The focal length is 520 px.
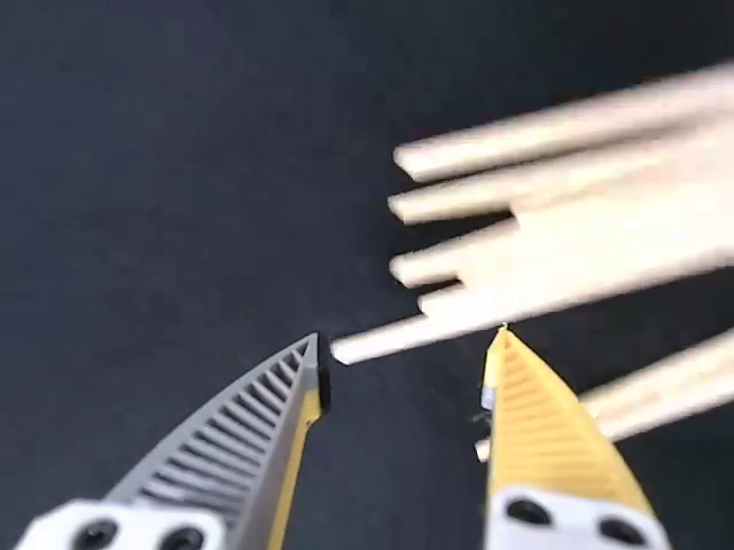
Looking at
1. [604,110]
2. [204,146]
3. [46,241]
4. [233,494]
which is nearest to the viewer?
[233,494]

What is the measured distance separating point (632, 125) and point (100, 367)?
7.24 inches

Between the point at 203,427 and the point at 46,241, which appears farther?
the point at 46,241

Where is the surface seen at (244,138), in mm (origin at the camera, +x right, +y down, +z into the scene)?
(-33, -40, 159)

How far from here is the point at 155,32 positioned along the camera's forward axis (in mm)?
161

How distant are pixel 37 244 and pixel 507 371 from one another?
0.540 ft

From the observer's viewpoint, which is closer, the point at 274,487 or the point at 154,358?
the point at 274,487

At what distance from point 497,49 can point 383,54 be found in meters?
0.030

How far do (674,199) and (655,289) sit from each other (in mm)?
24

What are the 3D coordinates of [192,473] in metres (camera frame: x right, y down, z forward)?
(-0.026, 0.033, 0.083)

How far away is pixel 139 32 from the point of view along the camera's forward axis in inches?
6.40

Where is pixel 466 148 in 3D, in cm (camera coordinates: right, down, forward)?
(3.1, -3.3, 14.4)

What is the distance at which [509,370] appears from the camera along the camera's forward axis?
0.111 m

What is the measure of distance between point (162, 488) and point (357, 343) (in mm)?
87

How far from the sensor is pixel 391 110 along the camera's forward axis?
0.147 m

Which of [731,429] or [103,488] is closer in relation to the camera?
[731,429]

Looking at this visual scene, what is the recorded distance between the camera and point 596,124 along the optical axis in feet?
0.444

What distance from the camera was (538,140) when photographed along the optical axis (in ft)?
0.457

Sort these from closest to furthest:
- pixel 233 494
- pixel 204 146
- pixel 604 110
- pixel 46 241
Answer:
pixel 233 494
pixel 604 110
pixel 204 146
pixel 46 241

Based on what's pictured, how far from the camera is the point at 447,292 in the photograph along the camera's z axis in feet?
0.497

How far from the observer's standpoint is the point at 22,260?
187mm

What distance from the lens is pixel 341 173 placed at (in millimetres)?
154
